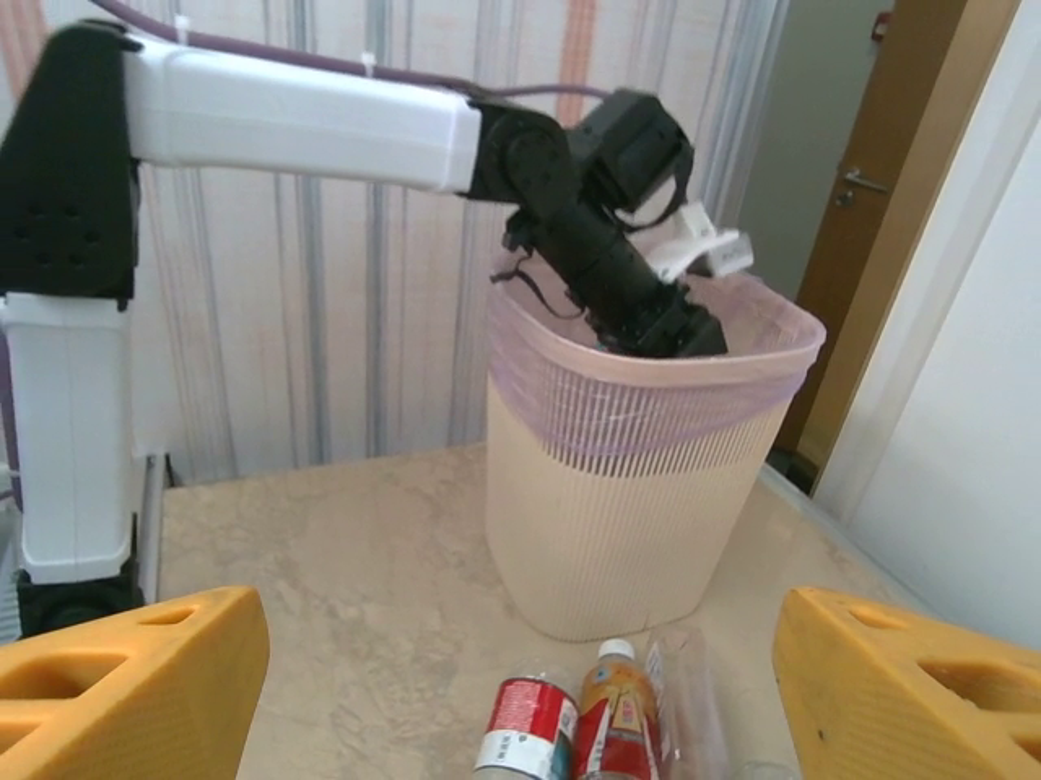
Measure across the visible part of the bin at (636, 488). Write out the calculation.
Real size ≈ 24.4 cm
Edges: (487, 456), (765, 459)
Size in the image = √((765 − 487)² + (459 − 456)²) = 278 px
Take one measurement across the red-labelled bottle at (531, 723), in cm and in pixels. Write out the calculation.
Real size ≈ 5.9 cm
Edges: (491, 718), (575, 729)
Size in the image = √((575 − 491)² + (729 − 718)²) = 85 px
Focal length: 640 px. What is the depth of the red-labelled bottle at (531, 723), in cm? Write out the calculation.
Depth = focal length × real size ÷ size in the image = 640 × 5.9 ÷ 85 = 44.4 cm
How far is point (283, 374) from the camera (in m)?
0.77
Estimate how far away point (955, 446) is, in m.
0.71
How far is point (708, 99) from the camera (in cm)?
81.8
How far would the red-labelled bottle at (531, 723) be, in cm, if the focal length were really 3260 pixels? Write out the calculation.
Depth = focal length × real size ÷ size in the image = 3260 × 5.9 ÷ 85 = 226.3 cm
